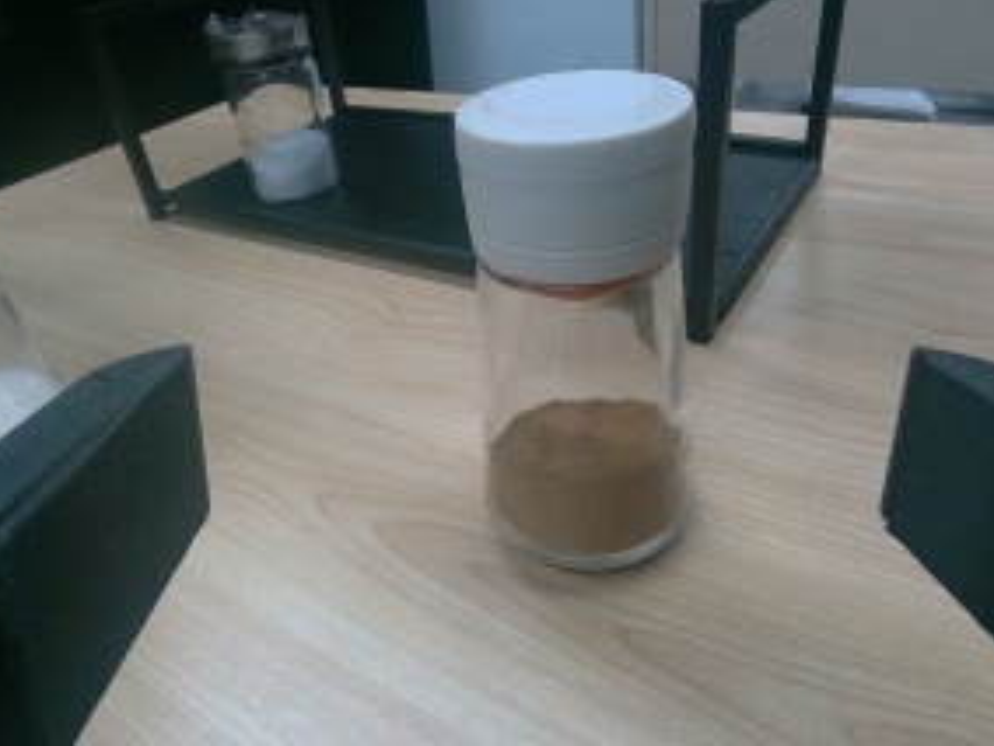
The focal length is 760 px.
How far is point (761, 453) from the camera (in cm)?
28.8
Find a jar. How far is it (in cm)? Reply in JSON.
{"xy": [575, 138], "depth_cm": 17.3}
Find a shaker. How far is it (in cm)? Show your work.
Position in the image: (257, 40)
Edges: (252, 16), (297, 196)
Apparent span = √((297 − 252)² + (196 − 16)²) = 186 px
True span ≈ 11.5 cm
Depth = focal length × true span ÷ apparent span = 760 × 11.5 ÷ 186 = 47.0 cm
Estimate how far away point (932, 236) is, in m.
0.42
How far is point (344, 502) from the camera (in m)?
0.29
